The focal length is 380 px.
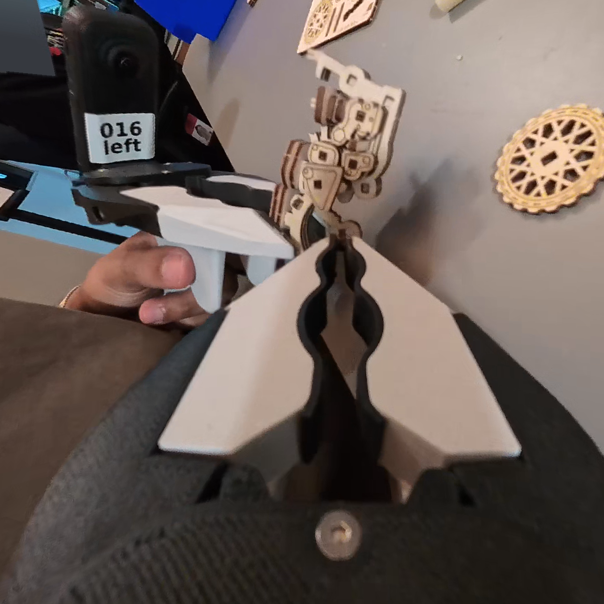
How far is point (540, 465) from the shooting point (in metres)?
0.060

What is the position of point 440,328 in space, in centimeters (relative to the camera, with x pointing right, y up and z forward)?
(3.4, -0.6, 8.7)

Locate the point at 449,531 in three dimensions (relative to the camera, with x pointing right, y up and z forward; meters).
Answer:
(0.020, -0.030, 0.051)

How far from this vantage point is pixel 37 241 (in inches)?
148.86

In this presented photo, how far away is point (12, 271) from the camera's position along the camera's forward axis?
3.368 meters

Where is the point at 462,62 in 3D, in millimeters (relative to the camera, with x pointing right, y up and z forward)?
(67, 99, 141)

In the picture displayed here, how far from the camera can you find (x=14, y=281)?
3306 millimetres

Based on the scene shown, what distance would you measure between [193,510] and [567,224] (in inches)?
4.40

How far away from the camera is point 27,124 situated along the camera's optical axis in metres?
0.962

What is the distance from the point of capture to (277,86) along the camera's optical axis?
30.0 cm

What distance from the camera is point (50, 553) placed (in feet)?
0.192

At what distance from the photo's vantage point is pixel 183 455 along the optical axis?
68mm

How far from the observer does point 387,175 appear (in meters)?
0.167
